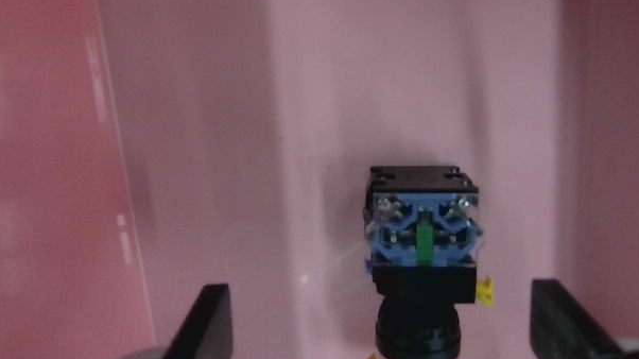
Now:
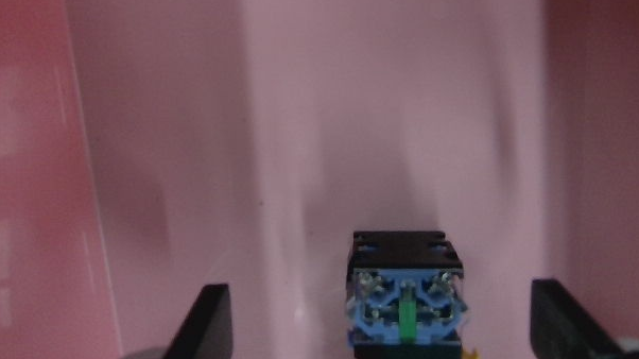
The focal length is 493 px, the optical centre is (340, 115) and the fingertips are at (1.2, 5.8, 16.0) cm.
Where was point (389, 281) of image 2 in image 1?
[407, 206]
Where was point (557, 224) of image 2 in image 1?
[568, 160]
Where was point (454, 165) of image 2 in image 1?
[468, 101]
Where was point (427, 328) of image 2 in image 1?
[443, 251]
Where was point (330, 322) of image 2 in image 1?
[348, 255]
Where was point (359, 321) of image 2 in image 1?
[378, 244]
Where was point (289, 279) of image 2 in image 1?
[307, 212]
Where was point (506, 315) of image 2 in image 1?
[518, 247]
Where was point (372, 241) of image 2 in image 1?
[388, 173]
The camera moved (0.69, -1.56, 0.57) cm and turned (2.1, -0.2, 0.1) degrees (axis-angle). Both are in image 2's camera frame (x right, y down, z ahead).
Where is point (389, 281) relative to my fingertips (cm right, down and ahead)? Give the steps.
Match in image 1: (407, 206)
Lens distortion: small
Without the rotation = (407, 206) rotated by (-2.1, 0.2, -0.1) degrees = (409, 225)
Parallax in y = 225 - 281 = -56 px
Pixels from centre = 225 - 115 = 110 px
Depth = (focal length * move down - pixels from centre * move ahead) / parallax = (493 * (-1.56) - 110 * 0.57) / (-56) = (-769.08 - 62.7) / (-56) = -831.78 / (-56) = 14.9 cm
Right of the camera = (x - centre x) * depth / focal length = (389 - 340) * 14.9 / 493 = 1.5 cm
Down from the camera = (y - centre y) * depth / focal length = (281 - 115) * 14.9 / 493 = 5.0 cm
From the fingertips = (right, down, depth) - fingertips = (1.5, 5.0, 14.9) - (1.2, 5.8, 16.0) = (0.3, -0.8, -1.1) cm
Between the fingers? yes
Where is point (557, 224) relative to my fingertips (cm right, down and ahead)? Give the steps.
Match in image 1: (568, 160)
Lens distortion: small
Without the rotation = (568, 160) rotated by (-2.1, 0.2, -0.1) degrees = (571, 178)
Parallax in y = 178 - 224 = -46 px
Pixels from centre = 178 - 115 = 63 px
Depth = (focal length * move down - pixels from centre * move ahead) / parallax = (493 * (-1.56) - 63 * 0.57) / (-46) = (-769.08 - 35.91) / (-46) = -804.99 / (-46) = 17.5 cm
Right of the camera = (x - centre x) * depth / focal length = (557 - 340) * 17.5 / 493 = 7.7 cm
Down from the camera = (y - centre y) * depth / focal length = (224 - 115) * 17.5 / 493 = 3.9 cm
From the fingertips = (right, down, depth) - fingertips = (7.7, 3.9, 17.5) - (1.2, 5.8, 16.0) = (6.5, -1.9, 1.5) cm
Between the fingers? no
